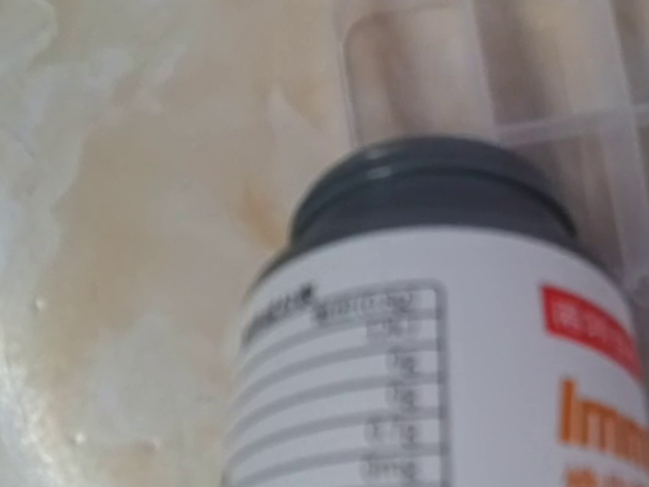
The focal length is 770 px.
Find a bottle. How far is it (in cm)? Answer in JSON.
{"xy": [442, 419], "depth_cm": 6.8}
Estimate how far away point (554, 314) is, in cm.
7.9
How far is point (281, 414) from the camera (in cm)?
7.4
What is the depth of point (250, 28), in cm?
15.3
